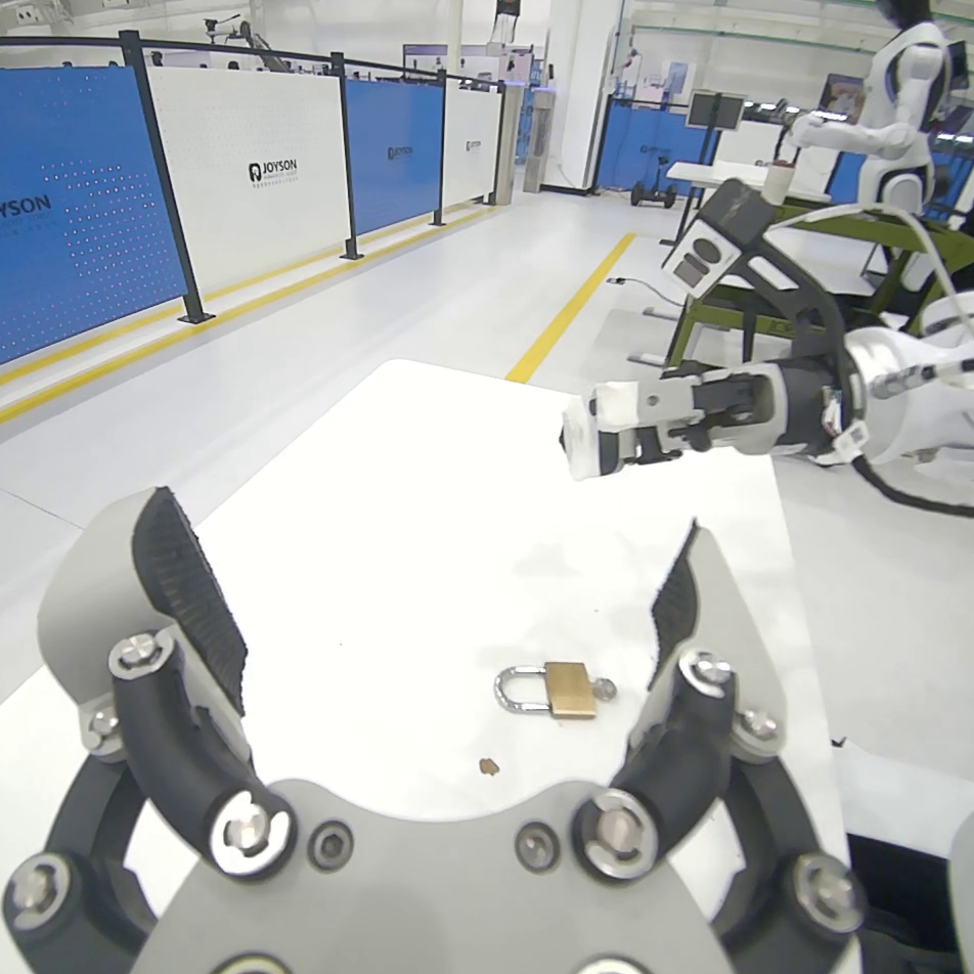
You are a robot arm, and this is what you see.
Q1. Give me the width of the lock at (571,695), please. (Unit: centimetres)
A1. Around 4.1 centimetres across.

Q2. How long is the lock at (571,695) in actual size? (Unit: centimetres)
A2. Approximately 9.8 centimetres.

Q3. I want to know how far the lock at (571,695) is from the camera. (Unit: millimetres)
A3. About 378 millimetres from the camera.

